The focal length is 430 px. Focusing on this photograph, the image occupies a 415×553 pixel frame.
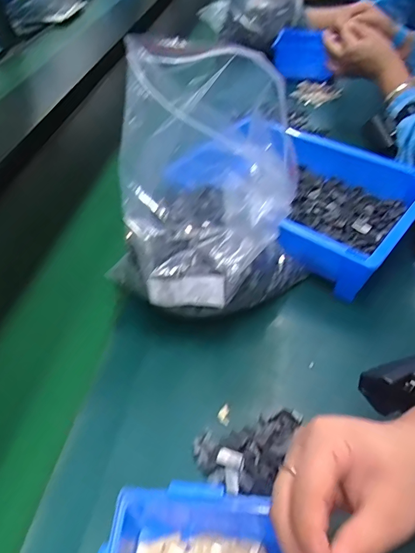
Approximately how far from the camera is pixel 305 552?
0.21 m

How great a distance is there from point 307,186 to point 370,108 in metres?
0.40

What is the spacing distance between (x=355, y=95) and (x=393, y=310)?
1.813ft

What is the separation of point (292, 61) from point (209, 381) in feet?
2.62

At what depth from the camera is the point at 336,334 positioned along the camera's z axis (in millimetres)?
468

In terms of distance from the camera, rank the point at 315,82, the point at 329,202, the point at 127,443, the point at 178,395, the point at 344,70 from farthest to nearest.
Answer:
the point at 315,82 → the point at 344,70 → the point at 329,202 → the point at 178,395 → the point at 127,443

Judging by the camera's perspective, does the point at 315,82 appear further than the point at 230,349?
Yes

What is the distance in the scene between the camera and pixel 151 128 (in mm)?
414

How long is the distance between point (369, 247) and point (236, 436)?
0.929 ft

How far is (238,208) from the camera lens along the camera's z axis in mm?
440

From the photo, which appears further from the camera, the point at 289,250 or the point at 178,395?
the point at 289,250

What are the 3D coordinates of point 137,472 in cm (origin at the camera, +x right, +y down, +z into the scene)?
(-6.2, 17.3, 37.9)

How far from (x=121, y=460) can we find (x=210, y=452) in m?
0.08

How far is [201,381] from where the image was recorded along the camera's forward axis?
440mm

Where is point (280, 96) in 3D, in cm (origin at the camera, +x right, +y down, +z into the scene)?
(6.7, -16.6, 39.5)

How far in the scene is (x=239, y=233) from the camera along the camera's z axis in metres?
0.42

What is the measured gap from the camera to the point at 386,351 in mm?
452

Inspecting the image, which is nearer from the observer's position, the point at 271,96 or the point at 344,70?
the point at 271,96

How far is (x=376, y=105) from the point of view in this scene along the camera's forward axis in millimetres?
853

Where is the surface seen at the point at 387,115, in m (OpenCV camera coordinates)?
(0.303, -0.272, 0.725)

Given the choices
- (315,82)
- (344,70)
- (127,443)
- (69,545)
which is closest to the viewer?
(69,545)

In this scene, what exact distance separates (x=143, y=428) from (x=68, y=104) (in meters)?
0.82

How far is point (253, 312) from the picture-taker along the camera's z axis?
1.605 ft
